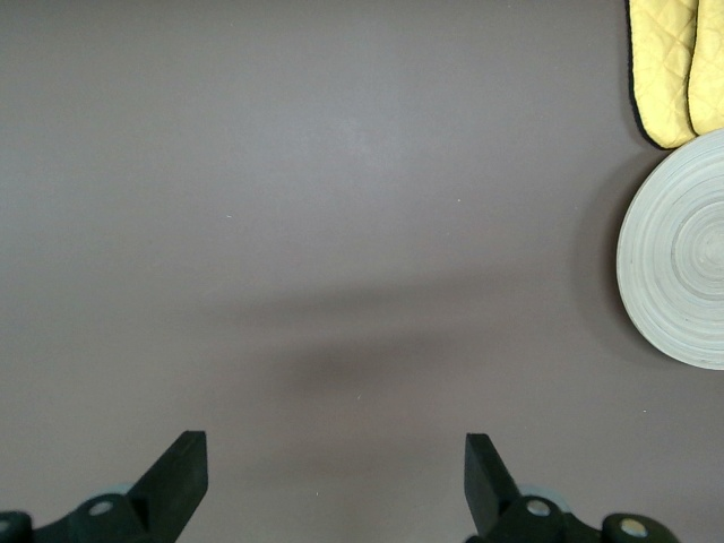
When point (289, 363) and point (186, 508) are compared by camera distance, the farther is point (289, 363).
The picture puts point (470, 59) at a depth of 51 cm.
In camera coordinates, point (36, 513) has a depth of 59 cm.
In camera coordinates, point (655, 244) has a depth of 53 cm.
